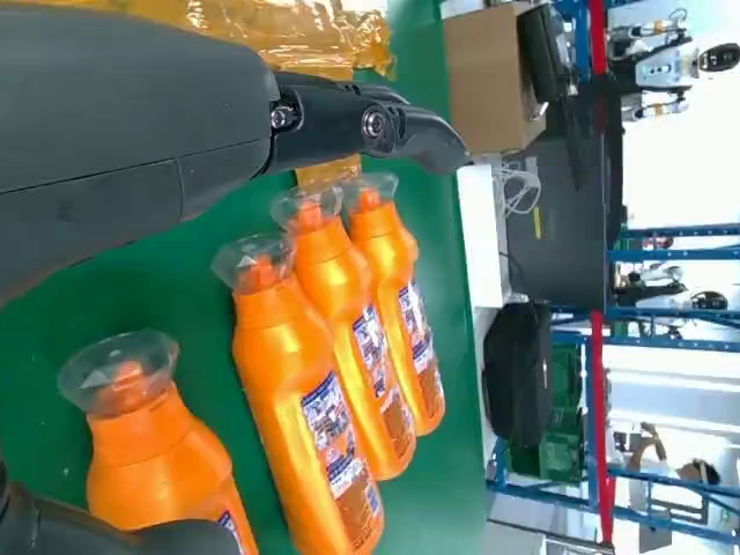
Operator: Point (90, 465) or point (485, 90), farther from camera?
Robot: Point (485, 90)
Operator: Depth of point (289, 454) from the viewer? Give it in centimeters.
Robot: 37.6 cm
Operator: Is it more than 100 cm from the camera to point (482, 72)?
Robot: Nope
